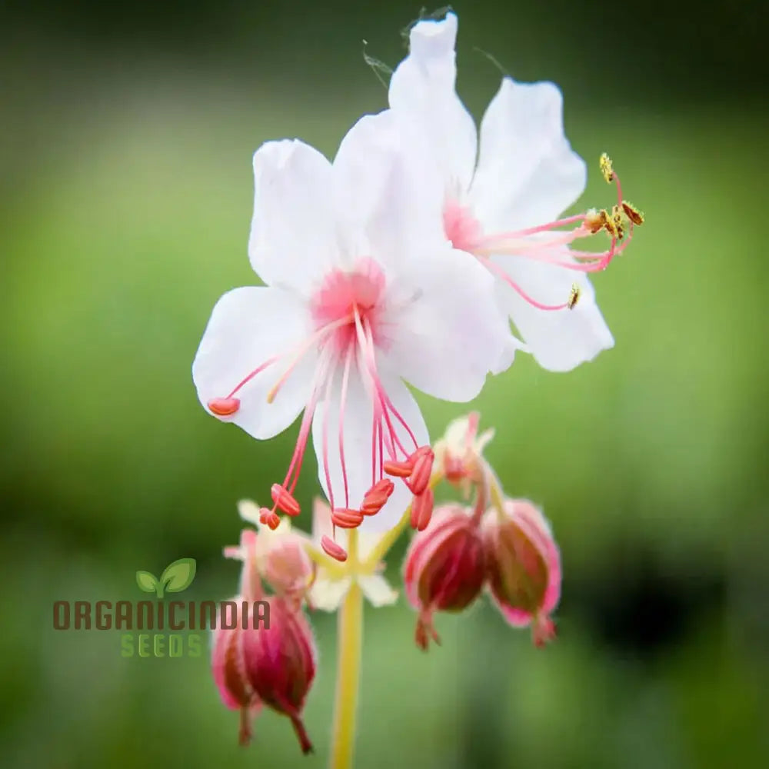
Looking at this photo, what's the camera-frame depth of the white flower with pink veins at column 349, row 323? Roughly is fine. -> 4 in
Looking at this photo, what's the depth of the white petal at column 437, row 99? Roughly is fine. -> 4 in
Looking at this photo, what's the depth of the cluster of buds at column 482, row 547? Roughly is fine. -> 4 in
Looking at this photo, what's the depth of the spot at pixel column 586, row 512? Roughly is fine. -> 6 in
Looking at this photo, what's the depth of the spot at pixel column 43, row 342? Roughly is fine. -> 5 in
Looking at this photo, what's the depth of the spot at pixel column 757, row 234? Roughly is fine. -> 6 in
